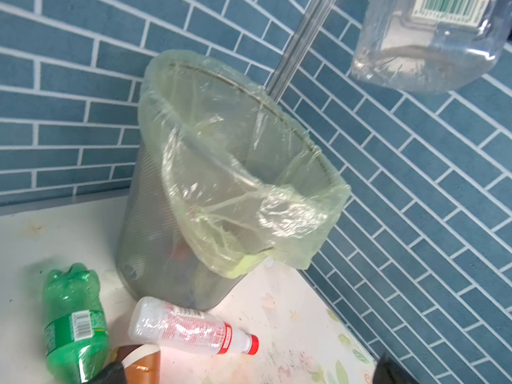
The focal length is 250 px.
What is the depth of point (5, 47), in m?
0.282
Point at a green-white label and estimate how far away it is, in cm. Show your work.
Location: (76, 327)
Edge pixels: (68, 314), (77, 340)
Size in pixels = sqrt((77 - 68)^2 + (340 - 314)^2) = 28 px
True size ≈ 3.1 cm
Depth = focal length * true size / size in pixels = 250 * 3.1 / 28 = 27.7 cm
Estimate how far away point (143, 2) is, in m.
0.341
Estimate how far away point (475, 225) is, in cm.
49.1
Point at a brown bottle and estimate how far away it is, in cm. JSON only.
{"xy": [139, 358], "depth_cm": 29.7}
